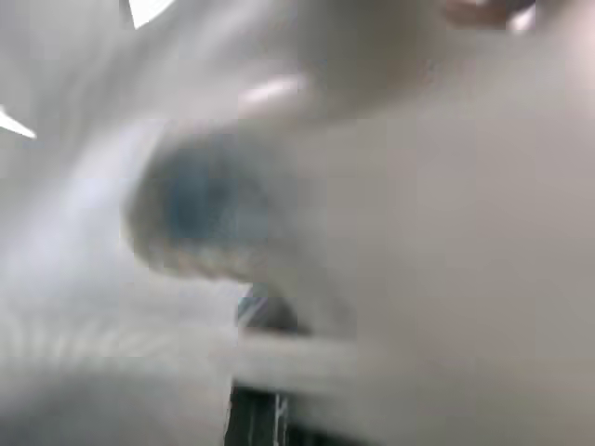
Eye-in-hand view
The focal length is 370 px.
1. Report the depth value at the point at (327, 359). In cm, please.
7.8
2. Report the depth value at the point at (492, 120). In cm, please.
12.9
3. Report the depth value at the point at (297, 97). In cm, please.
14.7
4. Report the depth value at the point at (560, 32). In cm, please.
14.2
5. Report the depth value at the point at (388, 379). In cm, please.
8.5
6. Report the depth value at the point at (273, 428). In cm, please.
6.0
